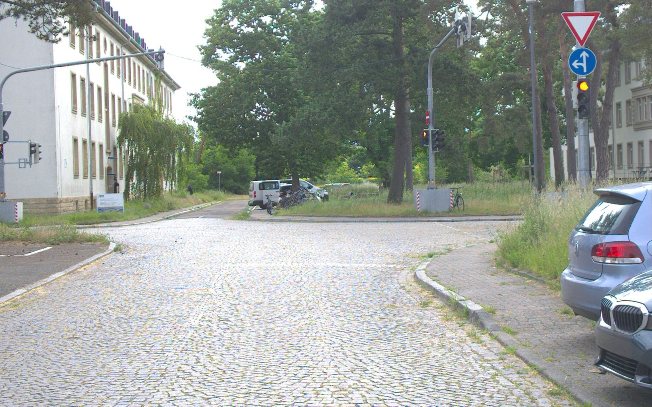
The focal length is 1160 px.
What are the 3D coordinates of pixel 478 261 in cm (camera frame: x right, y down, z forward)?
(272, 109, 2045)

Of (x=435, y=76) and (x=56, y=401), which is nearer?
(x=56, y=401)

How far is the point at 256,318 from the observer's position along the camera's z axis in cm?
1323

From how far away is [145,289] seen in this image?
17533 mm

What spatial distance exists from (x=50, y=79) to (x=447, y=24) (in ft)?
65.2

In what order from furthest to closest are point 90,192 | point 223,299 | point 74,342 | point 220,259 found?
point 90,192
point 220,259
point 223,299
point 74,342

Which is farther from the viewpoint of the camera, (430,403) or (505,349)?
(505,349)

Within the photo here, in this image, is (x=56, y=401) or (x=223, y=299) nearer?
(x=56, y=401)

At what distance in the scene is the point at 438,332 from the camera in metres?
12.0

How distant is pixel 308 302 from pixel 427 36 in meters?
39.6

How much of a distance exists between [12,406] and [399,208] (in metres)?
39.7

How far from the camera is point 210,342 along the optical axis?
11.4 meters

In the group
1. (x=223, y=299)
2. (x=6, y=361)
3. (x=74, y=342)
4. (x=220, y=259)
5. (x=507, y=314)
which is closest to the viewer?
(x=6, y=361)

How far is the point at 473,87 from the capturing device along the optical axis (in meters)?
49.0

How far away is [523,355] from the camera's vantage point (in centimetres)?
1035

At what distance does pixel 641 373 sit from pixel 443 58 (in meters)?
42.9

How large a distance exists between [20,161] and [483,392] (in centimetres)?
5137

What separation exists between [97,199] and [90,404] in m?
58.7

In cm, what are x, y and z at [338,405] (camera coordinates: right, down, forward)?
(10, 142, 808)

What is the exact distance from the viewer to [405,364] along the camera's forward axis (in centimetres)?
975

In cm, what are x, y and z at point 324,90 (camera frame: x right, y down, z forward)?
(1, -488, 5249)

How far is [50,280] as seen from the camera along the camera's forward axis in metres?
20.2

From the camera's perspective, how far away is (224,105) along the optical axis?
6690 cm
